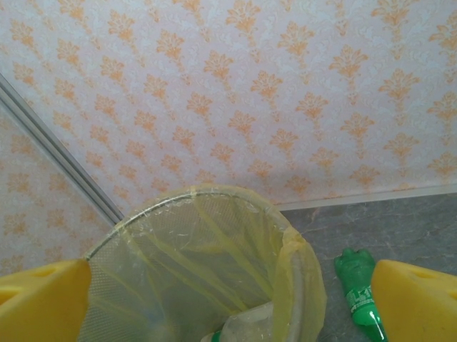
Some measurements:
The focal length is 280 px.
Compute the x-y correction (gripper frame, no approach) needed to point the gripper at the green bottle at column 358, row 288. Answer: 18.2 centimetres to the right and 25.6 centimetres down
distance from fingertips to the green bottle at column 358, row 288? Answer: around 37.9 centimetres
